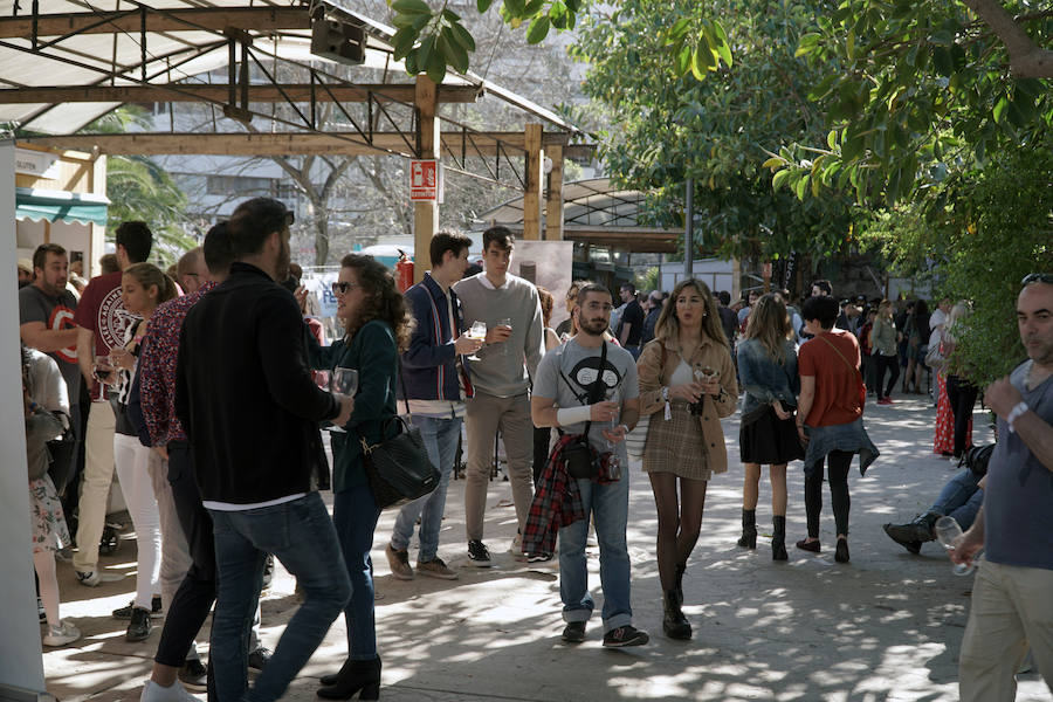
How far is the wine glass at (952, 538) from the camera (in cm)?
366.8
